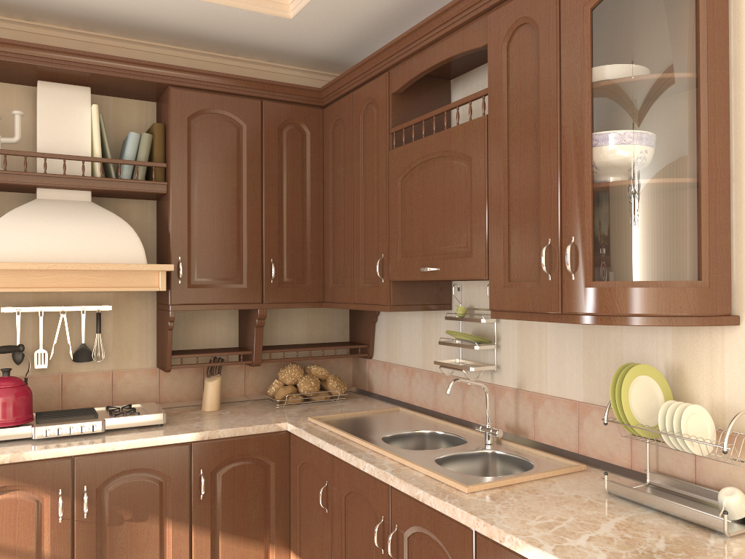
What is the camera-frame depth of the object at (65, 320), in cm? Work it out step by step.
Edge pixels: (65, 311), (50, 359)
Physical size across the view ≈ 21.6 cm
Size in the image = √((65 − 50)² + (359 − 311)²) = 50 px
Focal length ≈ 650 px
Distance from the camera = focal length × physical size ÷ size in the image = 650 × 21.6 ÷ 50 = 280.8 cm
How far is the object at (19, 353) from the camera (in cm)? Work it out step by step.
Edge pixels: (20, 312), (15, 363)
Physical size across the view ≈ 21.5 cm
Size in the image = √((20 − 15)² + (363 − 312)²) = 51 px
Distance from the camera = focal length × physical size ÷ size in the image = 650 × 21.5 ÷ 51 = 274.0 cm
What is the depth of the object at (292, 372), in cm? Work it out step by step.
Edge pixels: (299, 365), (283, 384)
Physical size across the view ≈ 11.7 cm
Size in the image = √((299 − 283)² + (384 − 365)²) = 25 px
Distance from the camera = focal length × physical size ÷ size in the image = 650 × 11.7 ÷ 25 = 304.2 cm
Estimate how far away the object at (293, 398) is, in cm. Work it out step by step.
Edge pixels: (284, 400), (303, 398)
Physical size across the view ≈ 9.0 cm
Size in the image = √((303 − 284)² + (400 − 398)²) = 19 px
Distance from the camera = focal length × physical size ÷ size in the image = 650 × 9.0 ÷ 19 = 307.9 cm
